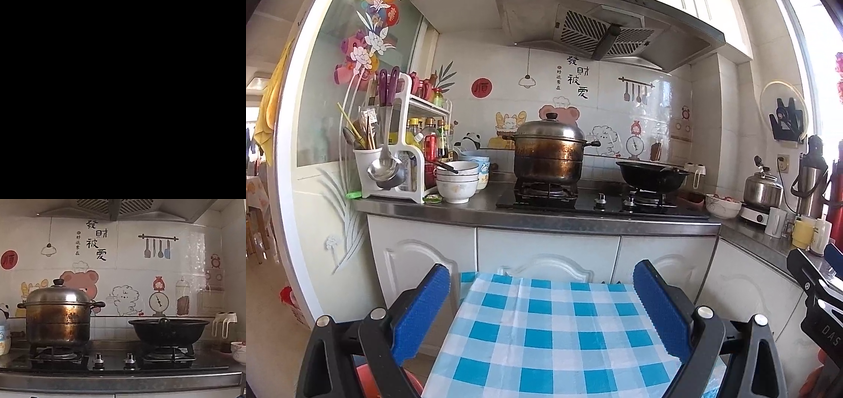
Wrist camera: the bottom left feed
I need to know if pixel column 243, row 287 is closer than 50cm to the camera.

No.

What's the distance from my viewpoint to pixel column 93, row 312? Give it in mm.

Around 1144mm.

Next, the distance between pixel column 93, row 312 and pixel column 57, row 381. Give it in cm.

Around 59.4cm.

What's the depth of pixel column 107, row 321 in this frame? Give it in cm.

Around 114.6cm.

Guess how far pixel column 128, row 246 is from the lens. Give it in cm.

Around 118.5cm.

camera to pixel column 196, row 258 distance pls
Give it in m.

Around 1.210m.

